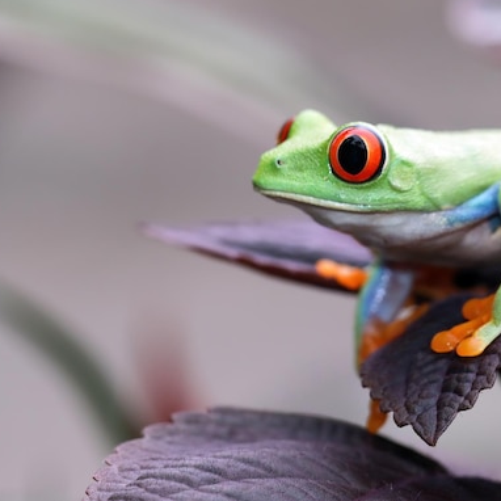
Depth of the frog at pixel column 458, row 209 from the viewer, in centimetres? 18.3
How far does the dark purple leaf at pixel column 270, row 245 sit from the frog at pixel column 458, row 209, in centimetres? 3.0
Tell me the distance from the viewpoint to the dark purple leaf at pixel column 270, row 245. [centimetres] 19.9
